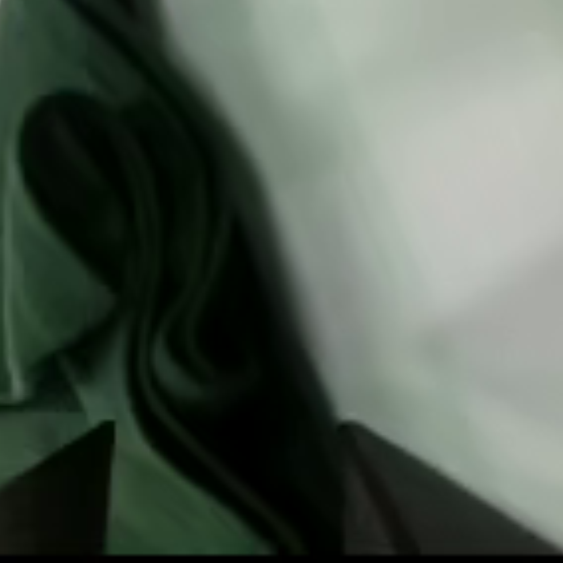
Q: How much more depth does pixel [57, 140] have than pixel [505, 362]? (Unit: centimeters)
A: 3.9 centimeters
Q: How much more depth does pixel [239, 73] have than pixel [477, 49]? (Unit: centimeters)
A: 4.5 centimeters
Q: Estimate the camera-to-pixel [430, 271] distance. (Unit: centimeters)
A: 16.3 centimeters
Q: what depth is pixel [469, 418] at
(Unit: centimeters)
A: 16.8 centimeters
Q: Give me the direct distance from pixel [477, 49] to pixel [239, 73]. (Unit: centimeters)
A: 5.9 centimeters
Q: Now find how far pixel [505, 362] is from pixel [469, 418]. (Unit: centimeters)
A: 1.6 centimeters
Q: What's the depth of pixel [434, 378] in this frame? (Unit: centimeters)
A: 17.2 centimeters
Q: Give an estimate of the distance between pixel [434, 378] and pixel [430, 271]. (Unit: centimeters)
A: 2.2 centimeters
